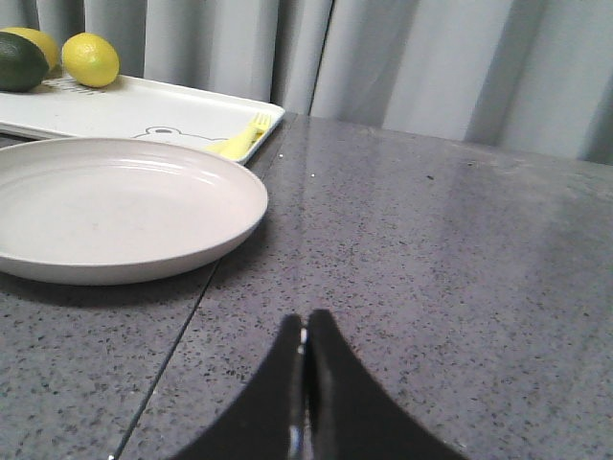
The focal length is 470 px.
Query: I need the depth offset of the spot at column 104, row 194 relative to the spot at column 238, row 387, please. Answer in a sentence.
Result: Behind the spot at column 238, row 387, at a greater camera distance, sits the spot at column 104, row 194, by 15 cm.
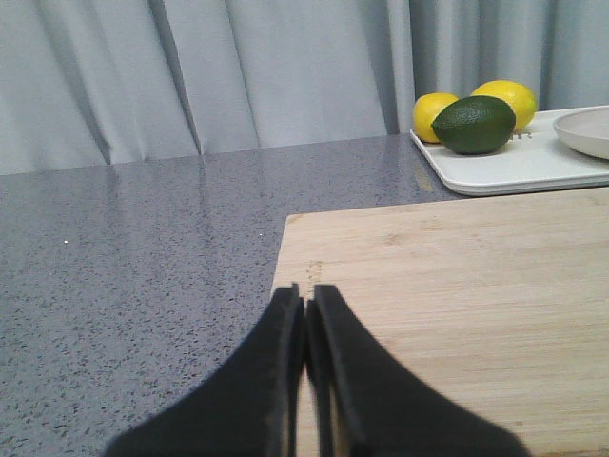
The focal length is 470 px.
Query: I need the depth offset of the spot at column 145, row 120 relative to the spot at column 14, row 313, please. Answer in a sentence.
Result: Behind the spot at column 14, row 313, at a greater camera distance, sits the spot at column 145, row 120, by 32 cm.
